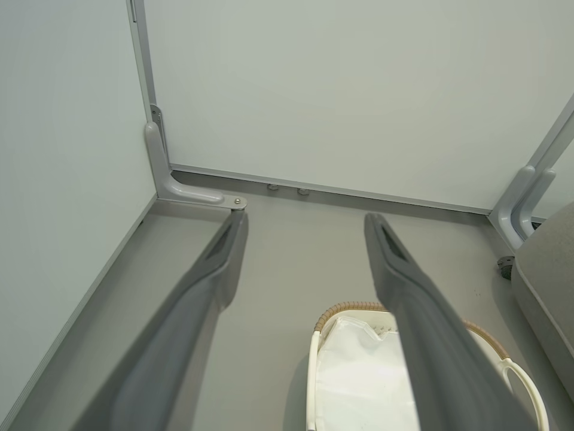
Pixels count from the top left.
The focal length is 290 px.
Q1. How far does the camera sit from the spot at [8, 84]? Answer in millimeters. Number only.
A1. 290

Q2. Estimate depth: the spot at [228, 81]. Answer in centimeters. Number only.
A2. 64.0

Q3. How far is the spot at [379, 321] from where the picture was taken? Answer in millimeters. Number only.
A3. 467

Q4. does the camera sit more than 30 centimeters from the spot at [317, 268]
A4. yes

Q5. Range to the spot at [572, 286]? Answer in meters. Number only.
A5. 0.479

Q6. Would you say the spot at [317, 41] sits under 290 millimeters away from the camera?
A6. no

